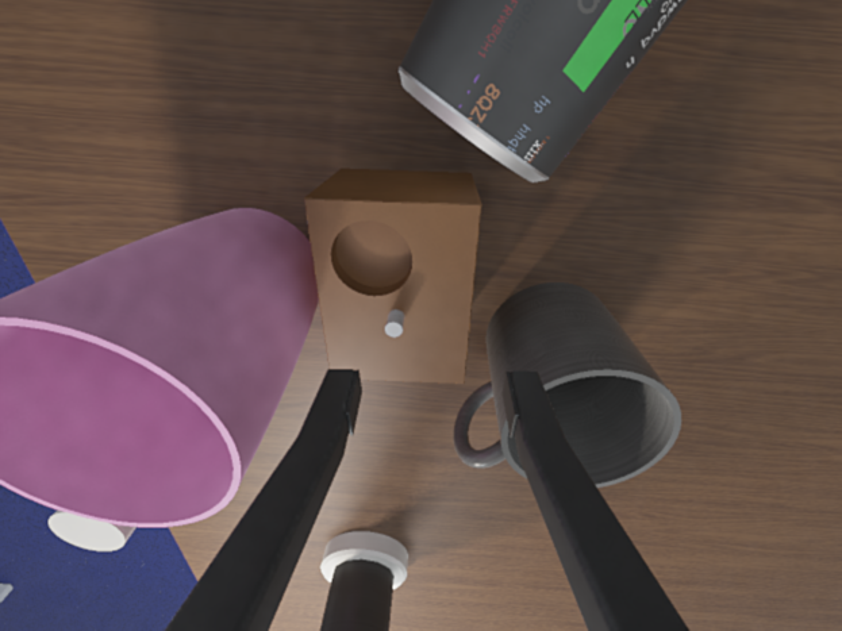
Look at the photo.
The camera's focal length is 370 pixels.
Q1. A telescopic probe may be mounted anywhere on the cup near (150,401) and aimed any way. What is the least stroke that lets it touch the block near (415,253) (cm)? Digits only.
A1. 1.1

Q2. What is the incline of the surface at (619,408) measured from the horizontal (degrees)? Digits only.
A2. 90

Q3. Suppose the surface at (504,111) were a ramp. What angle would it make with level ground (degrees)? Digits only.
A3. 1

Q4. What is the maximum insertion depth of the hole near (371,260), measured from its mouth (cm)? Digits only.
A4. 0.9

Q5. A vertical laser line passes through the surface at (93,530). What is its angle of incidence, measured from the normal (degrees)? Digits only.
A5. 0

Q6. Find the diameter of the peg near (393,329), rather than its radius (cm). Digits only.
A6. 0.8

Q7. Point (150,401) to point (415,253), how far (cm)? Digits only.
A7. 14.9

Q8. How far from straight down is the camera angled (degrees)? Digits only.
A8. 32

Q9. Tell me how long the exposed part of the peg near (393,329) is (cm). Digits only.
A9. 1.1

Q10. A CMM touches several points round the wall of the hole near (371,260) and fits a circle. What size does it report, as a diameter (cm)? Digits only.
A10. 3.5

